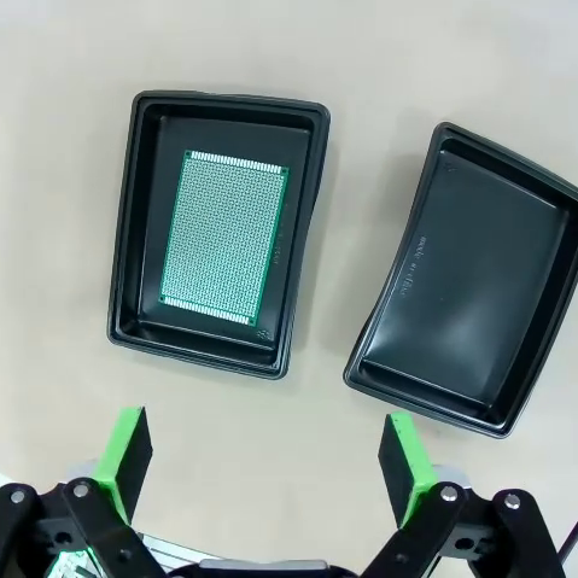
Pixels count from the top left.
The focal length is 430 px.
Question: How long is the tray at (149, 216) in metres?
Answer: ~0.189 m

